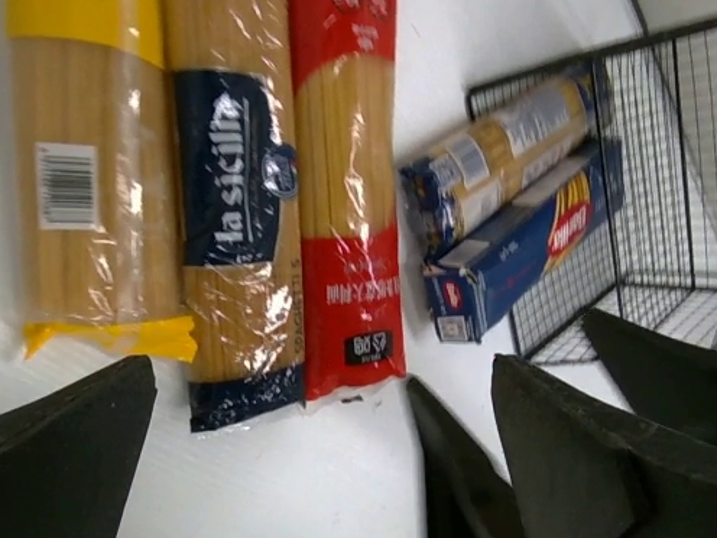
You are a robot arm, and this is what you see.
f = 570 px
Who's closer to the camera, the point at <70, 278> or the point at <547, 459>? -> the point at <547, 459>
Who's closer to the camera, the point at <38, 51> or the point at <401, 469>? -> the point at <38, 51>
Who's closer to the camera, the point at <236, 152> or the point at <606, 501>? -> the point at <606, 501>
Estimate the camera's range to the point at <570, 498>. -> 9.6 centimeters
Distance of the point at <606, 501> relative to the point at <38, 51>? -> 27.2 centimeters
